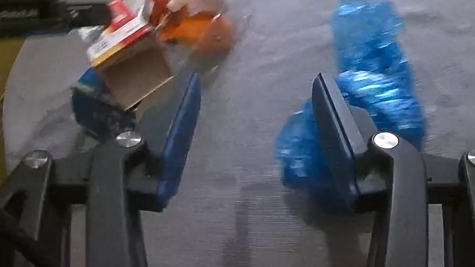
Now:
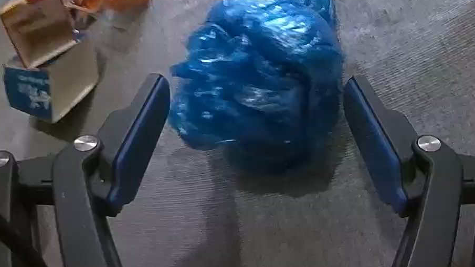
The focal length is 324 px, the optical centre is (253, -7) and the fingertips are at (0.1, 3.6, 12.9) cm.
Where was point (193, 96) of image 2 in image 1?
[293, 144]
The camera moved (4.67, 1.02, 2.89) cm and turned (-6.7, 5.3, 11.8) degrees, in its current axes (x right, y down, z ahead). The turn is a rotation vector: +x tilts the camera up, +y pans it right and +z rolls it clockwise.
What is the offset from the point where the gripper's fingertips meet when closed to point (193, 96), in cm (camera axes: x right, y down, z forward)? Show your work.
Same point in image 1: (293, 144)
Lens distortion: too large to triangulate
Estimated depth ≈ 12.1 cm
Right of the camera ≈ -2.4 cm
Down from the camera ≈ 4.0 cm
Offset = (right, down, depth) − fingertips = (-2.4, 4.0, 12.1) − (0.1, 3.6, 12.9) = (-2.5, 0.4, -0.8) cm
Between the fingers? maybe
